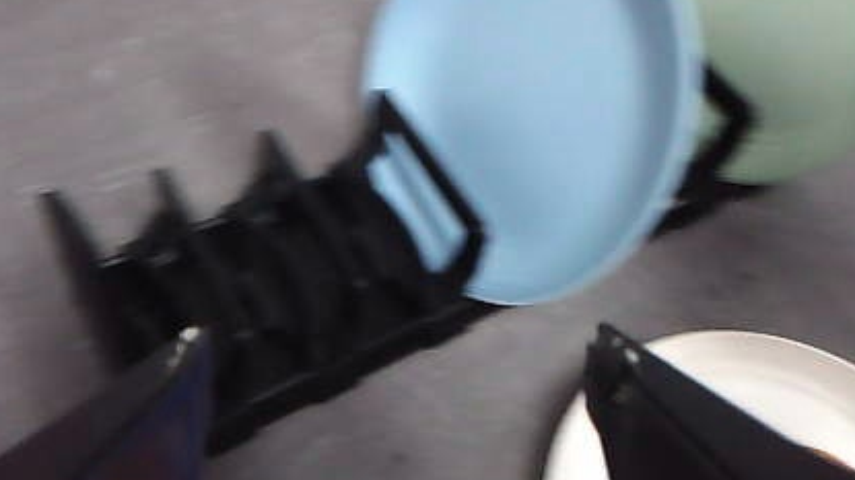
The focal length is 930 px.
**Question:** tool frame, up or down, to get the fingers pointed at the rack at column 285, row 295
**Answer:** down

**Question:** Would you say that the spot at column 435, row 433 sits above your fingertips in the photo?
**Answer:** no

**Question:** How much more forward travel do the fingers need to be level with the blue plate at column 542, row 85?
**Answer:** ~0.333 meters

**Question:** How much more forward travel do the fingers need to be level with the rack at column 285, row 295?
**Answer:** ~0.303 meters

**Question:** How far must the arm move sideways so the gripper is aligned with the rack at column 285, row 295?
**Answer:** left 0.058 meters

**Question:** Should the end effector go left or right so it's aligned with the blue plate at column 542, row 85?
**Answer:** right

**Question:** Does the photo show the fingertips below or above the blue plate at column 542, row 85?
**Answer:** below

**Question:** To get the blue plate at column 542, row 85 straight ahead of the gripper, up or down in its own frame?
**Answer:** down

